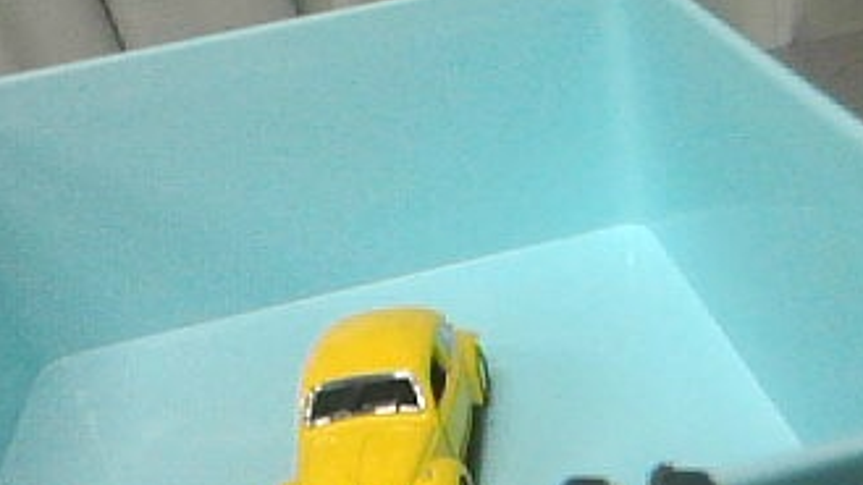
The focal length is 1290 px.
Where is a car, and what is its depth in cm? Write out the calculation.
Location: (394, 391)
Edge pixels: (296, 432), (470, 460)
Span in the image = √((470 - 296)² + (460 - 432)²) = 176 px
Real span ≈ 4.4 cm
Depth = focal length × real span / span in the image = 1290 × 4.4 / 176 = 32.3 cm
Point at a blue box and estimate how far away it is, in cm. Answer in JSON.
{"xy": [61, 289], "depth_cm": 44.4}
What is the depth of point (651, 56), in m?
0.421
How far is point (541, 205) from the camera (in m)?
0.473
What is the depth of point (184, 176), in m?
0.437
